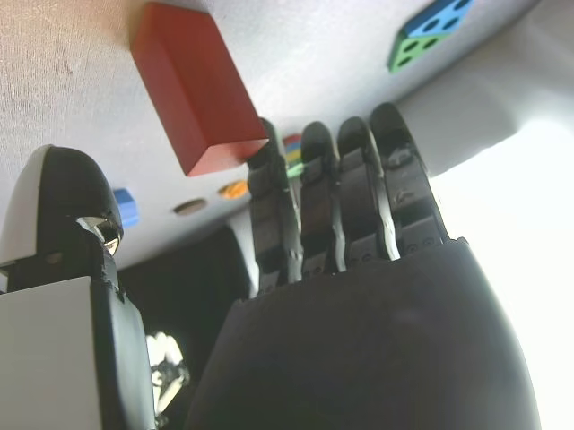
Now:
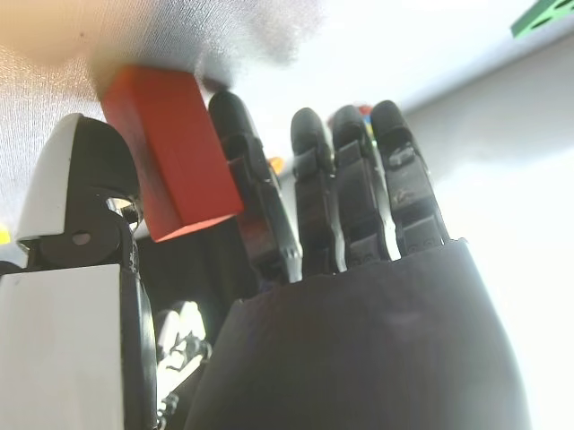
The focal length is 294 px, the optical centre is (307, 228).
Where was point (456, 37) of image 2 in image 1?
[338, 81]
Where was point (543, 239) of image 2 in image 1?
[473, 230]
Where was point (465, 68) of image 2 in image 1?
[374, 97]
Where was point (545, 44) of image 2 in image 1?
[443, 68]
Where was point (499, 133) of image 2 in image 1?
[421, 144]
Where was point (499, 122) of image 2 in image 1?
[420, 135]
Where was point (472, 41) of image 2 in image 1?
[358, 80]
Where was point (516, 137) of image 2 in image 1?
[435, 146]
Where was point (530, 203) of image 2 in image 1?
[457, 200]
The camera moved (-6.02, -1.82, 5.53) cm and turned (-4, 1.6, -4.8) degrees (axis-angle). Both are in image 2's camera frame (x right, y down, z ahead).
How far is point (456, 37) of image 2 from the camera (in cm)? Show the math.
Same point in image 1: (338, 81)
Lens distortion: small
Without the rotation = (338, 81) rotated by (4, -1.6, 4.8) degrees = (344, 58)
Parallax in x = 344 − 456 = -112 px
Pixels from centre = 344 − 307 = 37 px
Depth = (focal length × move right − pixels from centre × move ahead) / parallax = (294 × (-6.02) − 37 × 5.53) / (-112) = (-1769.88 − 204.61) / (-112) = -1974.49 / (-112) = 17.6 cm
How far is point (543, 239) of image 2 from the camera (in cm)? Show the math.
Same point in image 1: (473, 230)
Lens distortion: small
Without the rotation = (473, 230) rotated by (4, -1.6, 4.8) degrees = (463, 223)
Parallax in x = 463 − 543 = -80 px
Pixels from centre = 463 − 307 = 156 px
Depth = (focal length × move right − pixels from centre × move ahead) / parallax = (294 × (-6.02) − 156 × 5.53) / (-80) = (-1769.88 − 862.68) / (-80) = -2632.56 / (-80) = 32.9 cm
